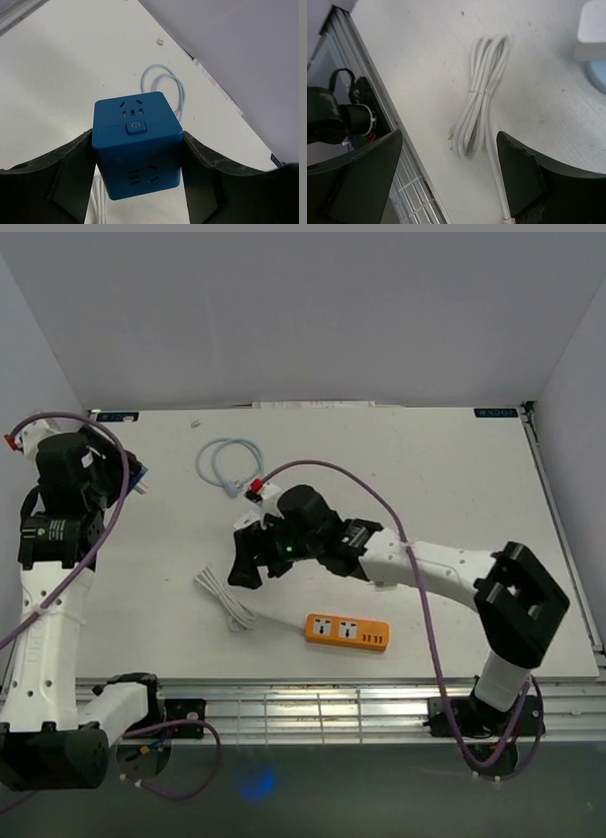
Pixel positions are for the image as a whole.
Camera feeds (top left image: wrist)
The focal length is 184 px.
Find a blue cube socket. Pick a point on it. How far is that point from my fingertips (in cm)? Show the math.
Where the fingertips would meet: pixel (139, 134), depth ≈ 14.9 cm
Blue cube socket: pixel (135, 144), depth ≈ 11.3 cm
Forward = object depth - fingertip depth = 11.3 - 14.9 = -3.6 cm
Right of the fingertips ≈ -0.1 cm
Down from the fingertips ≈ 0.2 cm
Distance = √(forward² + right² + down²) = √((-3.6)² + (-0.1)² + 0.2²) = 3.6 cm
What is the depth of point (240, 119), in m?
0.744
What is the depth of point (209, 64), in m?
0.657
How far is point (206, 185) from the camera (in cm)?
8.0
